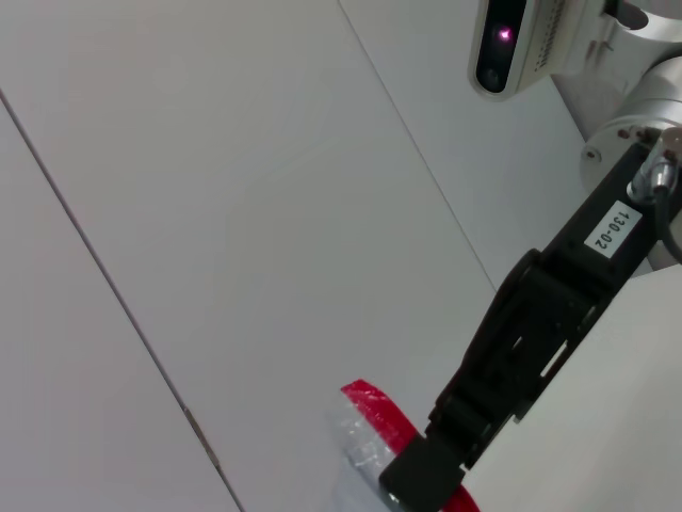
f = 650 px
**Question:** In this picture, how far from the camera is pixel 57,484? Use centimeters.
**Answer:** 38.0 centimeters

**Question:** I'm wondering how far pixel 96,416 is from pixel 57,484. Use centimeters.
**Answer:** 4.3 centimeters

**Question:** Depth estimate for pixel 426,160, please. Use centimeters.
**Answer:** 70.0 centimeters

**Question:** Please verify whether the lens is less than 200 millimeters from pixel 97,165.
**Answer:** no

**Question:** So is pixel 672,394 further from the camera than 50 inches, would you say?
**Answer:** no

